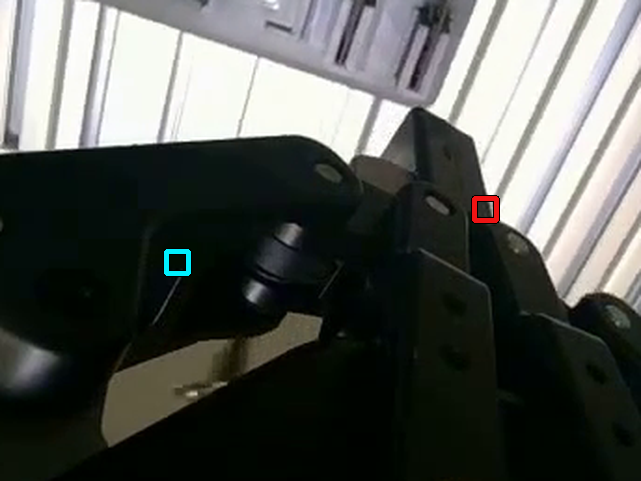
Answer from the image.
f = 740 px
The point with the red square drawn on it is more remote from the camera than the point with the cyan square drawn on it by 4 cm.
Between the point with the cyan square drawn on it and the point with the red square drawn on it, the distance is 6 cm.
